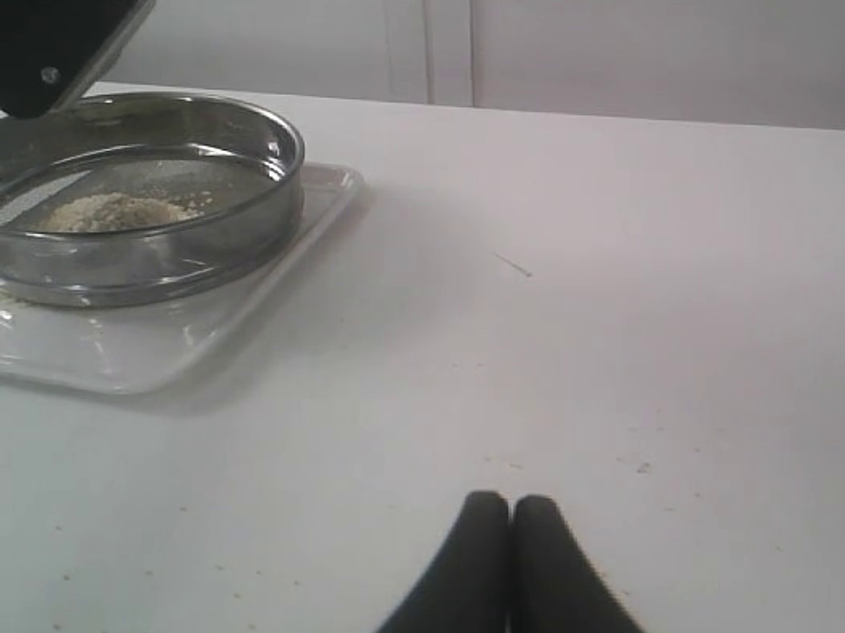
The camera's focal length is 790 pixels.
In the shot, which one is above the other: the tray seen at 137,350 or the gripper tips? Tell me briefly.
In the shot, the tray seen at 137,350 is above the gripper tips.
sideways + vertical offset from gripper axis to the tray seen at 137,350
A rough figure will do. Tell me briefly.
Move 19 centimeters to the left and 8 centimeters down.
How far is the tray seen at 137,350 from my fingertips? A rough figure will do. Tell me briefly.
That's about 35 centimeters.
